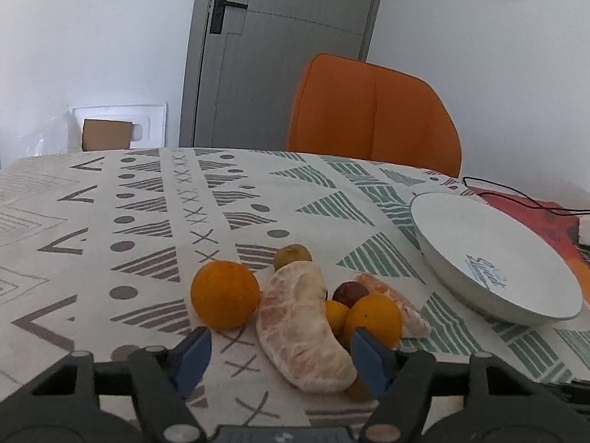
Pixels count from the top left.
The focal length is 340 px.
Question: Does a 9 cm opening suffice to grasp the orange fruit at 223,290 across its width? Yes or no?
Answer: Yes.

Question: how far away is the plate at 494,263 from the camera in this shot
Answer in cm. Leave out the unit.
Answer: 31.7

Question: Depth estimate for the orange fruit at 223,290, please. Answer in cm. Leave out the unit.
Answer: 18.7

